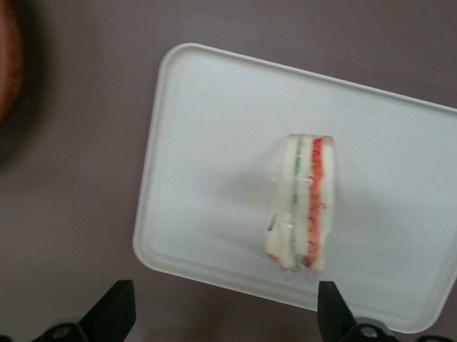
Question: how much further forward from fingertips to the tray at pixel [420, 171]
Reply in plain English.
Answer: Around 0.185 m to go.

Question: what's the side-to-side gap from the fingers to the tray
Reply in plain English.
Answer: From here, 0.198 m right.

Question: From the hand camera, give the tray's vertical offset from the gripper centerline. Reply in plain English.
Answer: 0.038 m up in the wrist view.

